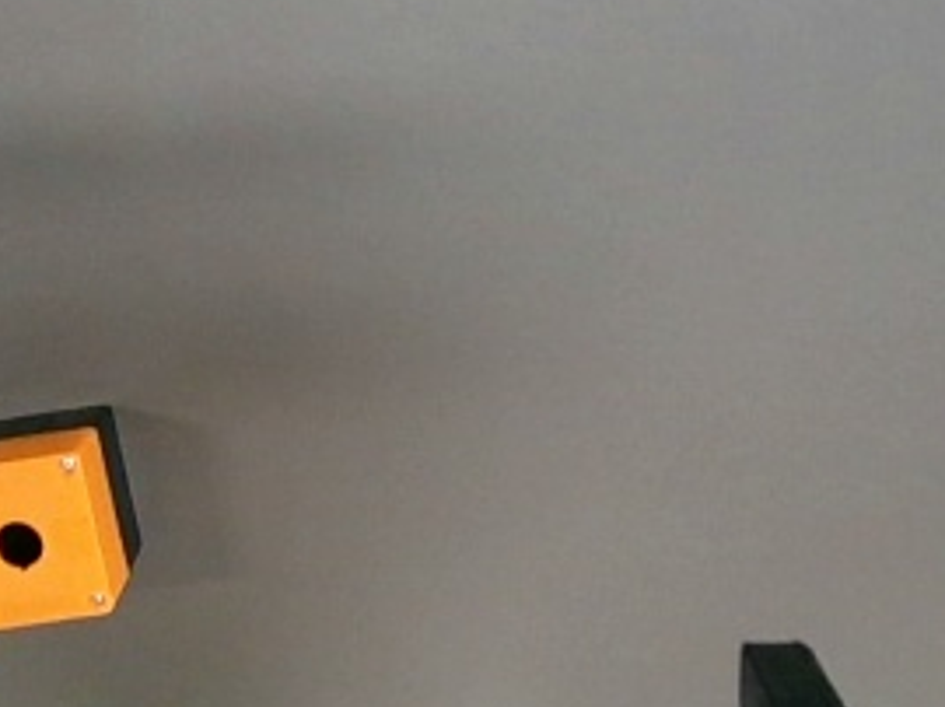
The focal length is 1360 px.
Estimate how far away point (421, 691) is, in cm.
68.2
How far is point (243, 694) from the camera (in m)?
0.68
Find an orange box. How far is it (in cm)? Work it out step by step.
Pixel: (29, 509)
Endpoints: (13, 420), (53, 619)
Apparent span = √((53 − 13)² + (619 − 420)²) = 203 px
Actual span ≈ 9.4 cm
Distance from the camera = focal length × actual span / apparent span = 1360 × 9.4 / 203 = 63.0 cm
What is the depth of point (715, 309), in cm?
64.3
